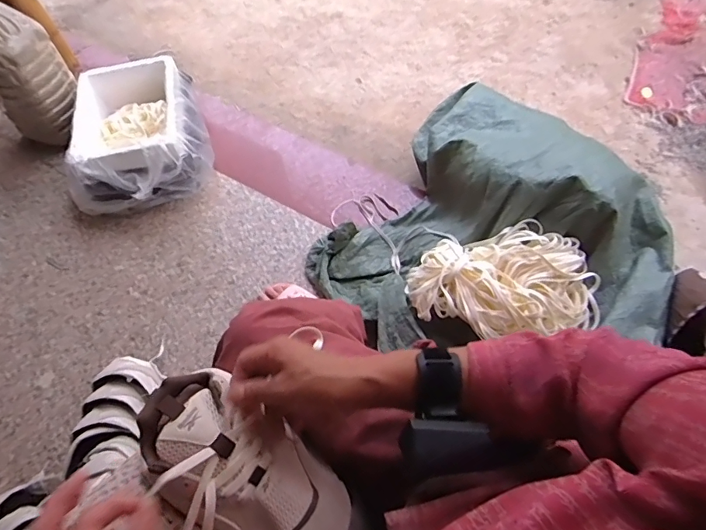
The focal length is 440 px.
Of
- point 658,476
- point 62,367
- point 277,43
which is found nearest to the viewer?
point 658,476

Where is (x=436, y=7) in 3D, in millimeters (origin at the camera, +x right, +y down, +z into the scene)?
(319, -997, 1734)

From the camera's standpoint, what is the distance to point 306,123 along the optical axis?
1.266 metres

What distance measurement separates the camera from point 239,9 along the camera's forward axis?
1668 mm

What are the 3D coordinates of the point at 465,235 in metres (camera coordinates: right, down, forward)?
(0.219, -0.058, 0.879)

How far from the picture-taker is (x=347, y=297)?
957 mm

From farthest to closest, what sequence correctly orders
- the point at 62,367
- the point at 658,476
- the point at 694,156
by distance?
1. the point at 694,156
2. the point at 62,367
3. the point at 658,476

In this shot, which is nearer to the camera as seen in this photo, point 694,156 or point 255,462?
point 255,462

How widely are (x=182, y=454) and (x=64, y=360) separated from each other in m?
0.711

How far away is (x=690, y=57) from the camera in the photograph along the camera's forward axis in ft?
5.450

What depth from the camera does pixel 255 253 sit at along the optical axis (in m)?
1.037

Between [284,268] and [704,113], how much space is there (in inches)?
57.70

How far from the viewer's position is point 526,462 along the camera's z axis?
40.0cm

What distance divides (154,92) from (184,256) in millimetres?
467

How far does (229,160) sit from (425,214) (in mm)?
552

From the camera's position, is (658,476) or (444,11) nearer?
(658,476)

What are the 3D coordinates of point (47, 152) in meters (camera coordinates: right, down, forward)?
(-0.855, -0.314, 1.210)

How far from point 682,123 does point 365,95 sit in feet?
3.304

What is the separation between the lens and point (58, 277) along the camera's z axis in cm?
102.3

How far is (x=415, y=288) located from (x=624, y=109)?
1.131 meters

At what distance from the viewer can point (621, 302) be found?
32.09 inches

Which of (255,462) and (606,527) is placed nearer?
(606,527)

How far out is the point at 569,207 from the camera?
80.4cm
